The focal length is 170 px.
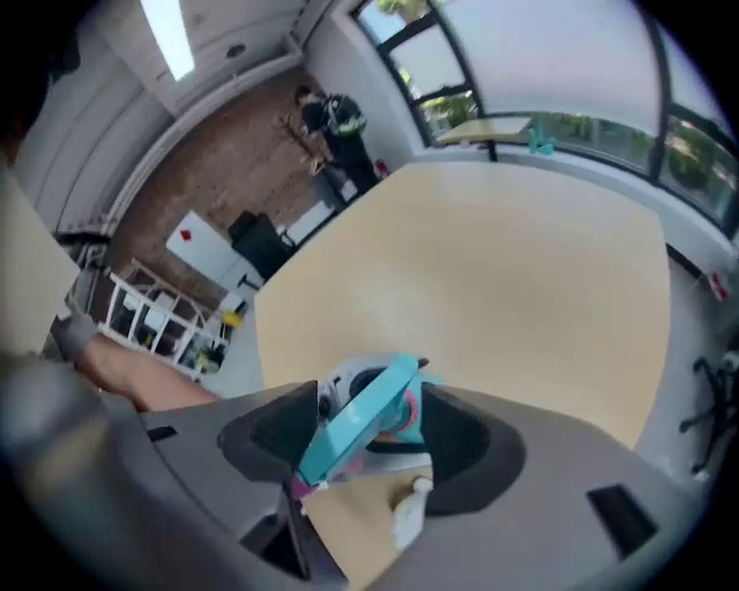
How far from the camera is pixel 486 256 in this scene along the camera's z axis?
12.21 inches

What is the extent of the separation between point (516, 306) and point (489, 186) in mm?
398

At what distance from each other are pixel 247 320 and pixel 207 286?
36.08 inches

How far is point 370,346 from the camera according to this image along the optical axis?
1.095 feet

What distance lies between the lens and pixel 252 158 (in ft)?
5.795

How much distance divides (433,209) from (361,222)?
257 mm

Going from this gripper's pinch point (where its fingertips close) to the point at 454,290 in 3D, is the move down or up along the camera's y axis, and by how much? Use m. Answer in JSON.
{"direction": "up", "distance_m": 0.069}

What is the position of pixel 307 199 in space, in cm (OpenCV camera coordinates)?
(-97.8, -160.1, 250.2)

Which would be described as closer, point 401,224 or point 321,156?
point 401,224

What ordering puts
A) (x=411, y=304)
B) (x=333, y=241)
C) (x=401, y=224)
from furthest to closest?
(x=333, y=241) > (x=401, y=224) > (x=411, y=304)

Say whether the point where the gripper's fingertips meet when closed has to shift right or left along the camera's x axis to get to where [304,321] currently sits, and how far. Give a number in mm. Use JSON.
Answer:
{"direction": "left", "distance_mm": 171}

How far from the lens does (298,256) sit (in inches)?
27.41

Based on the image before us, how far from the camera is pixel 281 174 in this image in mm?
2100

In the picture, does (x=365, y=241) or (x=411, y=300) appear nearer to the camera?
(x=411, y=300)

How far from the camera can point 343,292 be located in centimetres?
45.0

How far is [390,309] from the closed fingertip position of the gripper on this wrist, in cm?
25.5

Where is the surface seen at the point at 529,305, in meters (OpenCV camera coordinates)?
(0.265, 0.011, 0.228)

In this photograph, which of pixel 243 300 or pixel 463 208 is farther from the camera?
pixel 243 300

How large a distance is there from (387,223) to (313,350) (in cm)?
42.7

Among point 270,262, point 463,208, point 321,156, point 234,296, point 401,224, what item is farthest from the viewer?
point 234,296

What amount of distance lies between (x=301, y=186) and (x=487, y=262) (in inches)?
115.94

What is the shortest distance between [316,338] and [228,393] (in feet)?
7.974

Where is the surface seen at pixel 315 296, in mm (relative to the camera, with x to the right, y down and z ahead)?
(-154, -7, 498)

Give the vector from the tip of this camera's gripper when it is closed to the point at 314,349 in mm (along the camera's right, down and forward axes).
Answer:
(-121, 67, 289)

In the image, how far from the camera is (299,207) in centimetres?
249.5

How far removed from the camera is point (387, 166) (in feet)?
8.124

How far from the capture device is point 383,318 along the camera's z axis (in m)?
0.353
